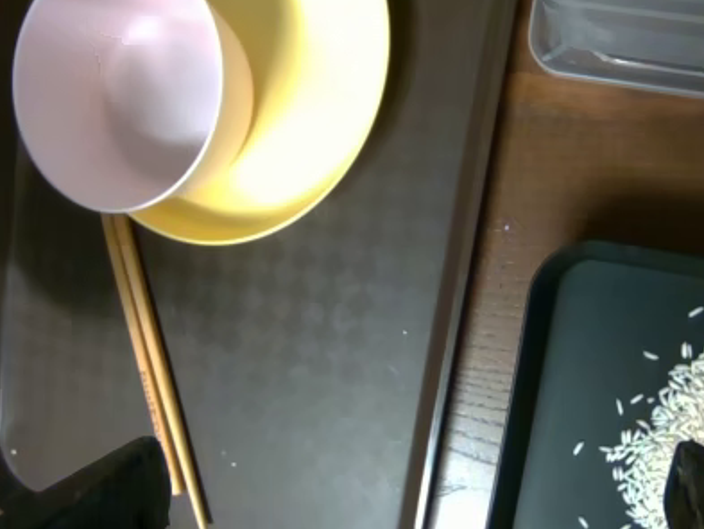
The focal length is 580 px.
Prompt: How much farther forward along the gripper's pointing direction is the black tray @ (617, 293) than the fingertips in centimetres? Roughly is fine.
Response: 16cm

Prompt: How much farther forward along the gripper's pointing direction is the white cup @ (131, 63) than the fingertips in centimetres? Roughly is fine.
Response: 25cm

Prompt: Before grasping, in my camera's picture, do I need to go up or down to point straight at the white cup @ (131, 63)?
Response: up

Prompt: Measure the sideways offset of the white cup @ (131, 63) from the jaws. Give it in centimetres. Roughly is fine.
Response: 15cm left

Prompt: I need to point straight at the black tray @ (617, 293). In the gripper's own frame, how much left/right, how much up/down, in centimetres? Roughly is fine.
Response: 9cm right / 4cm down

